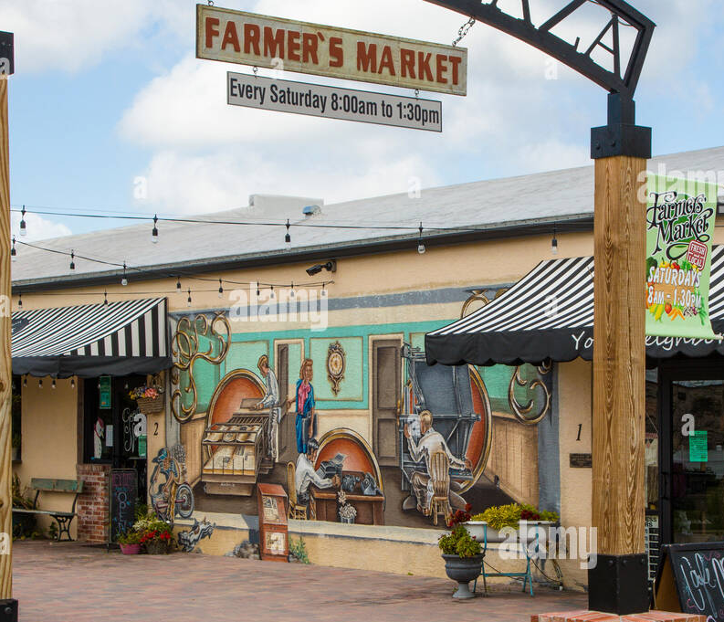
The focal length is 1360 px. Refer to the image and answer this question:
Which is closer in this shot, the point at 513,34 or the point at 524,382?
the point at 513,34

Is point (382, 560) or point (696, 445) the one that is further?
point (382, 560)

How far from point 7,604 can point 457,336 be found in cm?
869

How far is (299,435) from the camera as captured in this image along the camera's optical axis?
1684cm

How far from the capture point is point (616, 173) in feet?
22.8

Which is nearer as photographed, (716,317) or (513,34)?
(513,34)

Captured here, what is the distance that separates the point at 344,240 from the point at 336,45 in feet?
33.1

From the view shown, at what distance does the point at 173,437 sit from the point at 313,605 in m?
6.18

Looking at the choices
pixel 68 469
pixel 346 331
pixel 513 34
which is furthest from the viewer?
pixel 68 469

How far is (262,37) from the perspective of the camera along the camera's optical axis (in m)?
6.23

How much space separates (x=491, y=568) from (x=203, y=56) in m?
9.63

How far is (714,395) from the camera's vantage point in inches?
510

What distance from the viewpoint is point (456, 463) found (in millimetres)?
14981

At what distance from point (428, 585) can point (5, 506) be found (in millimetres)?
10074

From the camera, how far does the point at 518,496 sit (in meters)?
14.4

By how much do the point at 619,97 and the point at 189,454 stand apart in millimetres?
12214

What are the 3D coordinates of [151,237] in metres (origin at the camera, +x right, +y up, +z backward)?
(-3.66, 1.27, -23.46)

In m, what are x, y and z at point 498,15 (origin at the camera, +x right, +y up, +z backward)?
(0.68, 1.48, -6.92)

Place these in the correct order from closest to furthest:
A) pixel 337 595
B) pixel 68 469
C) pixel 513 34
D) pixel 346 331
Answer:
pixel 513 34 < pixel 337 595 < pixel 346 331 < pixel 68 469

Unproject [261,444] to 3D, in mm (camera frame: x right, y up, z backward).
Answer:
(-1289, -1712, -17365)

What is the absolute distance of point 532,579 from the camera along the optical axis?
14.0 meters

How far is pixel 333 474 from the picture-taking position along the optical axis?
645 inches

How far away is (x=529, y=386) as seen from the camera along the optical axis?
14384mm
